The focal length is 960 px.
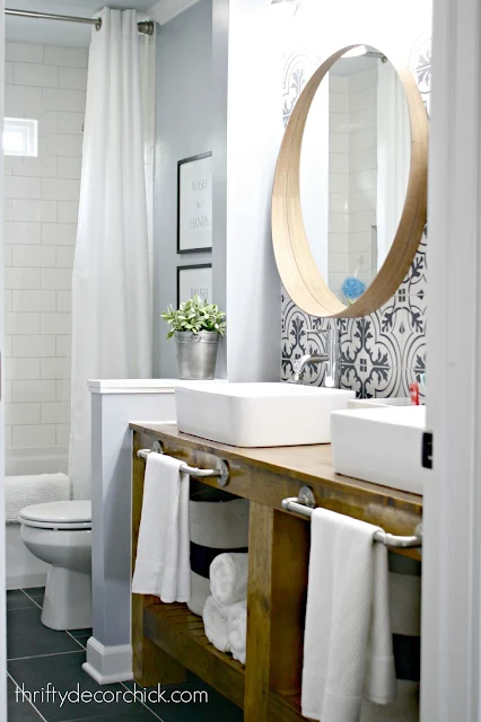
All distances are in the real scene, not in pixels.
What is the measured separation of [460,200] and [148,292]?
10.1ft

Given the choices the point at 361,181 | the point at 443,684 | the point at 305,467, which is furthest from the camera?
the point at 361,181

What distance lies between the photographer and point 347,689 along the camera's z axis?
195 centimetres

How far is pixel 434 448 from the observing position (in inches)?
59.4

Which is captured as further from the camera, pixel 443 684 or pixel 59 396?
pixel 59 396

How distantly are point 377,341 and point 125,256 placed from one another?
1825 mm

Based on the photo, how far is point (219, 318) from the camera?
3521 mm

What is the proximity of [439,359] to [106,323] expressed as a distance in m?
3.01

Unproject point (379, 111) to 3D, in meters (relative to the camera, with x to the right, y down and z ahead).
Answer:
(0.41, -0.74, 2.85)

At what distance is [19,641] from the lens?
3654 millimetres

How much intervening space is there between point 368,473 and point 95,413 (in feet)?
4.91

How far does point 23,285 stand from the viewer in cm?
515

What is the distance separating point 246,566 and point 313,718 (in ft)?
2.32

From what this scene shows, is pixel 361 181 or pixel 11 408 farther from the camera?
pixel 11 408

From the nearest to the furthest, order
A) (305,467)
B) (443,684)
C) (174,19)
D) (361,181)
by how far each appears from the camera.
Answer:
(443,684) < (305,467) < (361,181) < (174,19)

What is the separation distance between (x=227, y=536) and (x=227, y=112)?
1.51 meters

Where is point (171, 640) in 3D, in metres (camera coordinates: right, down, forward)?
(-0.22, 0.88, 3.01)

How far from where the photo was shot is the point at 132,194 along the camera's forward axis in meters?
4.40

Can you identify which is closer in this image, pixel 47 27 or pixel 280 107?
pixel 280 107

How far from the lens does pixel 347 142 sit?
120 inches

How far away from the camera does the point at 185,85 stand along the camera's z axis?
14.4 feet

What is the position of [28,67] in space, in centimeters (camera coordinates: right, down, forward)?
(-113, -157, 512)

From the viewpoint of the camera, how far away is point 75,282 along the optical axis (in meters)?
4.34
